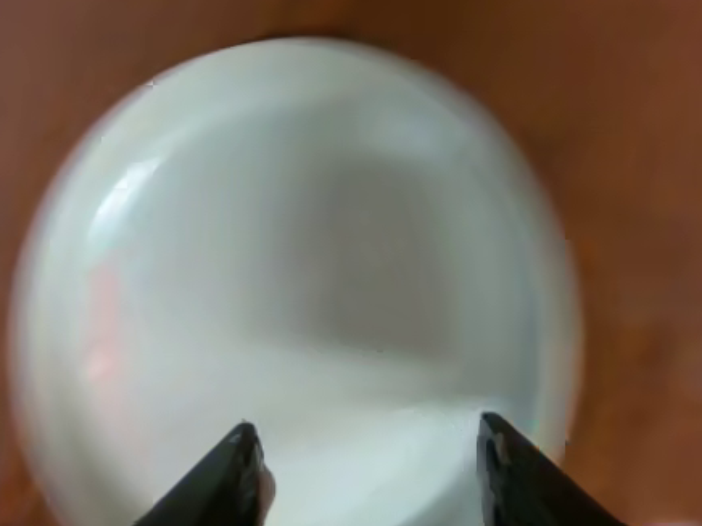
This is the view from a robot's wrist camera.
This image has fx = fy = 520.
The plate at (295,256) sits 0.188 m from the camera.
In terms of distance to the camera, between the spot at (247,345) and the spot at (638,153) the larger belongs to the spot at (247,345).
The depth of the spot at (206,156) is 0.203 m.
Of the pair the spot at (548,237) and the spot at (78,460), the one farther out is the spot at (78,460).
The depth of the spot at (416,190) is 0.176 m.
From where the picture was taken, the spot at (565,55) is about 0.165 m away.
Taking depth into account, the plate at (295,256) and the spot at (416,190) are 0.049 m apart.
